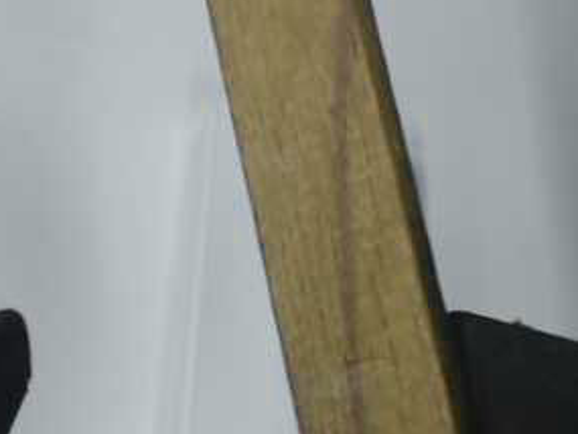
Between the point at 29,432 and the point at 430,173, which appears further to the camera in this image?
the point at 430,173

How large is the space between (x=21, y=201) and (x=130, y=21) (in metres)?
0.073

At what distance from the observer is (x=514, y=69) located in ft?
1.419

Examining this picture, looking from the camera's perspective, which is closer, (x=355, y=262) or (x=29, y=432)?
(x=355, y=262)

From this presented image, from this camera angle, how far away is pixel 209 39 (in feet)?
1.335

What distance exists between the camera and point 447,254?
391 millimetres

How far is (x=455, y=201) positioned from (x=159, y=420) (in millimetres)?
118

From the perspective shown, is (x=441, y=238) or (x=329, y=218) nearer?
(x=329, y=218)

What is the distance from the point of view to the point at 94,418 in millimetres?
338

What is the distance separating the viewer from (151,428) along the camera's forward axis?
0.340 meters

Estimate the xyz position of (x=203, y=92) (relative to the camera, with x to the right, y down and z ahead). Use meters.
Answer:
(-0.026, -0.037, 0.397)

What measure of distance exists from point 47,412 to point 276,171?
0.698 feet

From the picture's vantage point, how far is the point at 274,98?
5.48 inches

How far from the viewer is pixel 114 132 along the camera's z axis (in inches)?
15.04

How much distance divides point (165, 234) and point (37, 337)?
48 mm

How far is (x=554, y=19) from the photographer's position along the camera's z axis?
17.62 inches

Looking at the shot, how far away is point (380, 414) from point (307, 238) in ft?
0.065

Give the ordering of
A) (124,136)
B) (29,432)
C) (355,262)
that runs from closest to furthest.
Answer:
1. (355,262)
2. (29,432)
3. (124,136)

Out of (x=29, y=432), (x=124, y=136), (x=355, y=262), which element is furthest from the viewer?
(x=124, y=136)

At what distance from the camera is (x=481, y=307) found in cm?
38.4

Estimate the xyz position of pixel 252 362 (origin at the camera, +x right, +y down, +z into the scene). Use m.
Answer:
(-0.009, 0.037, 0.336)

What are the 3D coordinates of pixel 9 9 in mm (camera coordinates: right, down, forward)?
(-83, -62, 394)

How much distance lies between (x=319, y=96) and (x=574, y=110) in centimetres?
30.7
